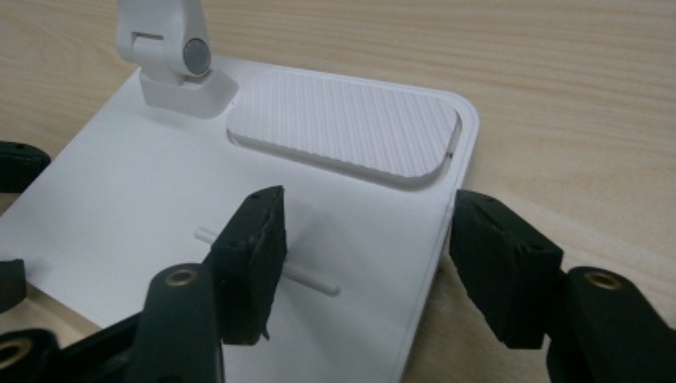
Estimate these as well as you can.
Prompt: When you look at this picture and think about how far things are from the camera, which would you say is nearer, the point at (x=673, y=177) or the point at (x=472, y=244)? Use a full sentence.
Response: Between the point at (x=673, y=177) and the point at (x=472, y=244), the one more in the foreground is the point at (x=472, y=244).

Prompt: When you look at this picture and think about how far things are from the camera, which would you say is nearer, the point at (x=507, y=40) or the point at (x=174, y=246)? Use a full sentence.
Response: Between the point at (x=507, y=40) and the point at (x=174, y=246), the one more in the foreground is the point at (x=174, y=246).

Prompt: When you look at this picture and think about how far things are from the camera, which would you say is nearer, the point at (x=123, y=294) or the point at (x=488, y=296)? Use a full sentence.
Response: Between the point at (x=123, y=294) and the point at (x=488, y=296), the one more in the foreground is the point at (x=488, y=296).

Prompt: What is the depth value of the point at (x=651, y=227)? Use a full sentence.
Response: The camera is separated from the point at (x=651, y=227) by 109 mm.

